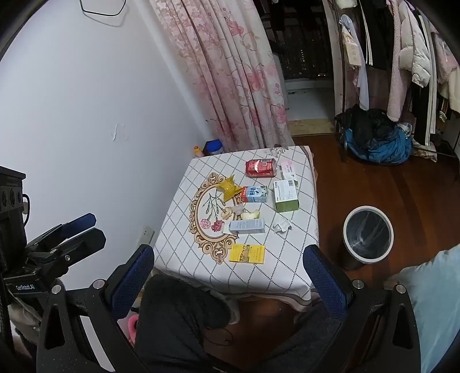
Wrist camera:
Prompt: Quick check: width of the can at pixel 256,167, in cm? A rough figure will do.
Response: 6 centimeters

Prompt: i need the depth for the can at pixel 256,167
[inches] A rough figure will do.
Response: 25 inches

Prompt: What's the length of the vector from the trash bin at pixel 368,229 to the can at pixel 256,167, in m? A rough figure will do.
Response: 0.63 meters

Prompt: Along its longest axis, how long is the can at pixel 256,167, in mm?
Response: 113 millimeters

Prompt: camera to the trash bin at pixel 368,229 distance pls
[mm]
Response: 643 millimeters

